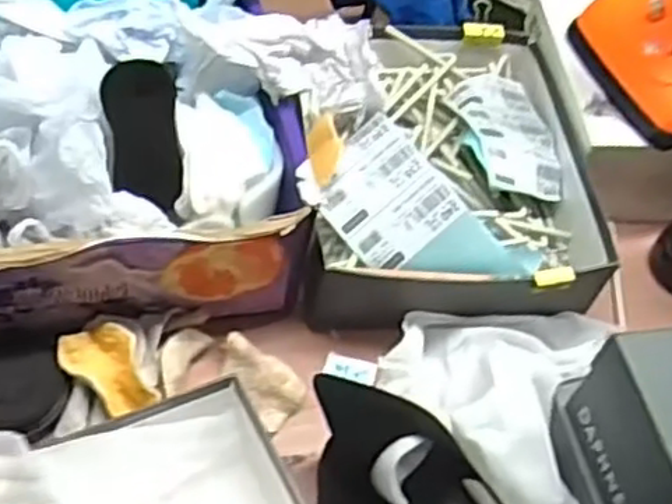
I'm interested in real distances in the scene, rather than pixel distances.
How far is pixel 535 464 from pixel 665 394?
0.398ft

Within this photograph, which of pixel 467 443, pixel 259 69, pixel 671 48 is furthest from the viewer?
pixel 671 48

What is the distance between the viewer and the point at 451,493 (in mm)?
652

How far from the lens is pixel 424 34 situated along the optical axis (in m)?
0.920

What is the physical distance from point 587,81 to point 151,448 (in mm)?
543

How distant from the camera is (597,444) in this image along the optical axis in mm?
624

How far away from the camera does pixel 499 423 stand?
2.107 ft

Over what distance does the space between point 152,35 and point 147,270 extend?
0.735 ft

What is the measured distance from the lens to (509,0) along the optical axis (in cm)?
99.9

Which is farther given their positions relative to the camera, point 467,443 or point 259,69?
point 259,69

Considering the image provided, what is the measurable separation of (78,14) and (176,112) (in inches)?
5.30

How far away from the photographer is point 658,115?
0.815 meters

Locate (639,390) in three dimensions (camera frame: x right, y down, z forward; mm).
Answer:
(189, 89, 566)

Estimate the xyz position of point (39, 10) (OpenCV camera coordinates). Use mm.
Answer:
(-264, -214, 752)

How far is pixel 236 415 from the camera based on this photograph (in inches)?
25.30

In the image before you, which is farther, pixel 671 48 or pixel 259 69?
pixel 671 48

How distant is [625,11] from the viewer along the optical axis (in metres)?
0.852

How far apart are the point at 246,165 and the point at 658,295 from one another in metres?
0.434

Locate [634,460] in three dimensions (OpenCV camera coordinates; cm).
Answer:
(19.2, 13.7, 58.0)

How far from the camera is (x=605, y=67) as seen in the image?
2.790ft

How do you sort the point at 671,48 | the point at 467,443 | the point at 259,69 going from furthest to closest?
the point at 671,48
the point at 259,69
the point at 467,443

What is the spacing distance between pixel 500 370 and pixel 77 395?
1.123 feet
